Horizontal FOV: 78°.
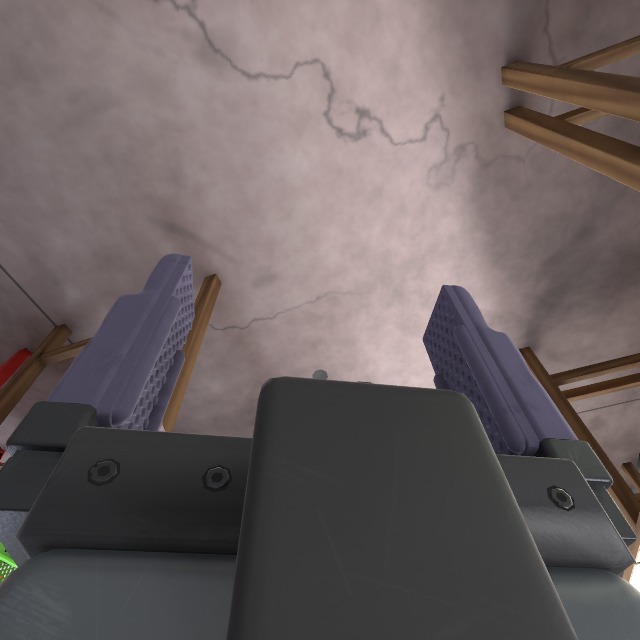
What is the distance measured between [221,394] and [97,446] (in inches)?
68.61

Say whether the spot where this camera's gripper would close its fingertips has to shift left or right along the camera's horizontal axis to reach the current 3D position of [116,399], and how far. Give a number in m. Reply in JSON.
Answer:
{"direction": "left", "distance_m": 0.044}

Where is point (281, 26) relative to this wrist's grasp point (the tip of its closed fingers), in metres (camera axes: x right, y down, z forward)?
(-0.094, -0.720, 0.828)

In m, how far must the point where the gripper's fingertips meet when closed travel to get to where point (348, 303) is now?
1.323

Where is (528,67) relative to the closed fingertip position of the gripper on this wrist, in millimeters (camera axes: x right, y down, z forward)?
(500, -596, 792)

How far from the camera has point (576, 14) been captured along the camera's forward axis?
989mm

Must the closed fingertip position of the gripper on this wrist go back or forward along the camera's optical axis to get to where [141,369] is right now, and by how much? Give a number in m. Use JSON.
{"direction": "back", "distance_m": 0.061}

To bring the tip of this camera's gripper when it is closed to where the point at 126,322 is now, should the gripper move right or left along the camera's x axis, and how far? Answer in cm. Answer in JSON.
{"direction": "left", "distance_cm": 5.1}

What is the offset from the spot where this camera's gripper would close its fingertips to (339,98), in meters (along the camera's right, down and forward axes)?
(0.055, -0.595, 0.924)

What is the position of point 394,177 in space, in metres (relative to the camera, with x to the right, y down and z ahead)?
(0.227, -0.434, 1.210)

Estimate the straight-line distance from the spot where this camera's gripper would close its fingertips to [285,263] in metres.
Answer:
1.233

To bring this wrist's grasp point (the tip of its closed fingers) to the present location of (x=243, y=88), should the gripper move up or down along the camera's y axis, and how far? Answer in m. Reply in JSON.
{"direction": "up", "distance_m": 0.611}

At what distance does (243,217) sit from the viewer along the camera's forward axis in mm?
1271

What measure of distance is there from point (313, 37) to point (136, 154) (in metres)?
0.584

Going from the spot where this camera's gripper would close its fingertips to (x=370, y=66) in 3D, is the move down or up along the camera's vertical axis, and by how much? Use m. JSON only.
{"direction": "up", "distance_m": 0.656}

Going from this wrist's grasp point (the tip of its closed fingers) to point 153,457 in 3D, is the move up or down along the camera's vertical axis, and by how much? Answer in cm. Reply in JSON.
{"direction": "down", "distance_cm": 3.1}

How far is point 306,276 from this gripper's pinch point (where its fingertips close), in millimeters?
1255

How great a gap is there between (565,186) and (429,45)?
1.992 ft

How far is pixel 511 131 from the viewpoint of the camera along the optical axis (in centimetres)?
114.3

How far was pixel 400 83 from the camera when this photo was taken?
3.495ft
